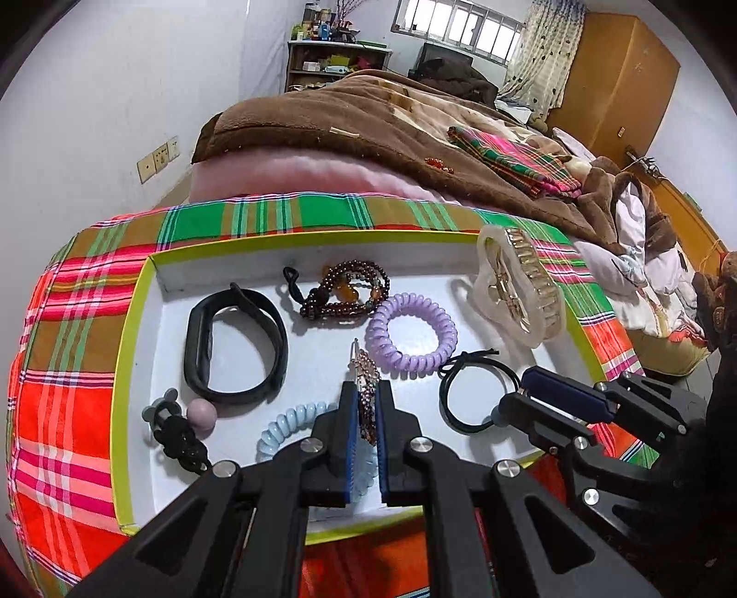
[request] Point to a brown blanket.
[reply] 368,120
